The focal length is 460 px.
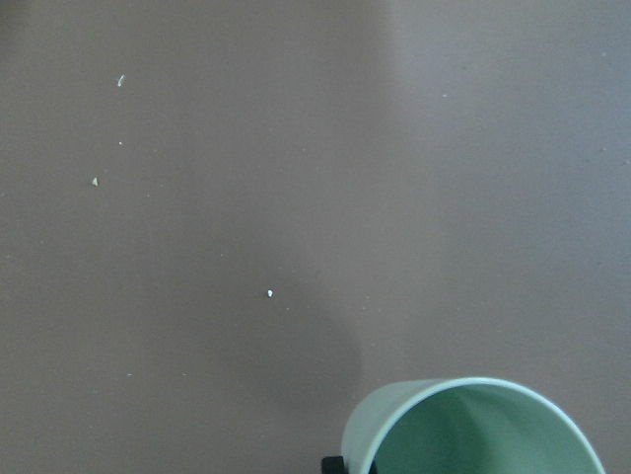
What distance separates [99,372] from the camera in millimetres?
234

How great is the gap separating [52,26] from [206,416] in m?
0.23

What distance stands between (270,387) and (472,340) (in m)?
0.12

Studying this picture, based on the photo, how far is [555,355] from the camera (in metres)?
0.26

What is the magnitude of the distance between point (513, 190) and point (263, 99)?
15.7 cm

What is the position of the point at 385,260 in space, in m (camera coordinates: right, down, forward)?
(0.039, 0.012, 0.259)

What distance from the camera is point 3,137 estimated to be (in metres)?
0.24

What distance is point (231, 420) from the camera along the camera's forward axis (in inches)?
9.35

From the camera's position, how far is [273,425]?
240 mm

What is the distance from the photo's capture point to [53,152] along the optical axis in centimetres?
24.7

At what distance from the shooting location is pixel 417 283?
0.26 metres

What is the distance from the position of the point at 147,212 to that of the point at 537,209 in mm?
226

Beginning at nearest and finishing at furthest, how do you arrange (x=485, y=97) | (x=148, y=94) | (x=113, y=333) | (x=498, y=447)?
1. (x=498, y=447)
2. (x=113, y=333)
3. (x=148, y=94)
4. (x=485, y=97)

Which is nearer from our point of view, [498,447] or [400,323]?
[498,447]

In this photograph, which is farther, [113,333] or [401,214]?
[401,214]

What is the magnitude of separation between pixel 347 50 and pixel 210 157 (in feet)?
0.34

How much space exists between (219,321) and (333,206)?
8.9cm

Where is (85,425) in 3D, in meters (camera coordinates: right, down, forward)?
(-0.116, 0.093, 0.229)

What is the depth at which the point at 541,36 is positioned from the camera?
29.2 cm

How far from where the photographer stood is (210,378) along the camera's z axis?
0.785 feet

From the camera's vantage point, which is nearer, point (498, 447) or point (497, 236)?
point (498, 447)

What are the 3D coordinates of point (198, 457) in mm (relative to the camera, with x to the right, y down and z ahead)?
(-60, 111, 233)

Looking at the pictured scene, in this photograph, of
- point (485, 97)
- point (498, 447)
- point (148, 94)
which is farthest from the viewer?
point (485, 97)
